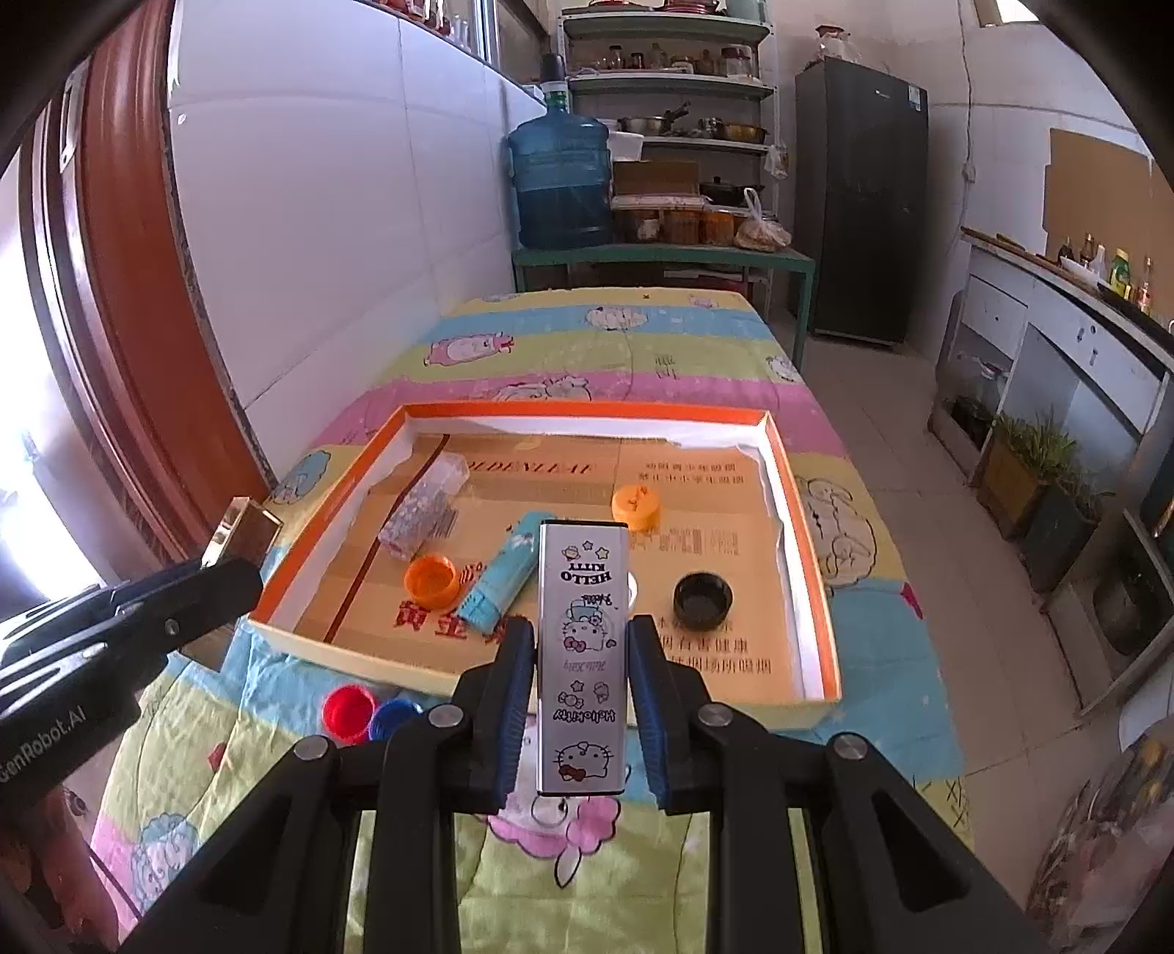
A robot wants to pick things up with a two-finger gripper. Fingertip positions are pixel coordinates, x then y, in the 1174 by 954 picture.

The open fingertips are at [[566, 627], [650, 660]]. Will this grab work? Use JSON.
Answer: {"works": false, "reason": "misses"}

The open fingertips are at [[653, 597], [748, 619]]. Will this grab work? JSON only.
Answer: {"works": true}

